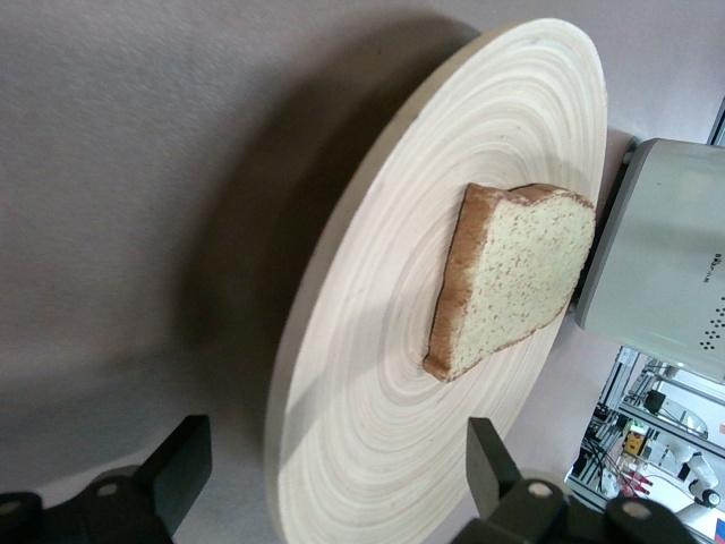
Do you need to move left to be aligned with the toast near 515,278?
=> No.
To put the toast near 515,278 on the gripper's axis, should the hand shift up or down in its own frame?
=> Up.
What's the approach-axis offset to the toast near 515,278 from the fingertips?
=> Approx. 3.7 in.
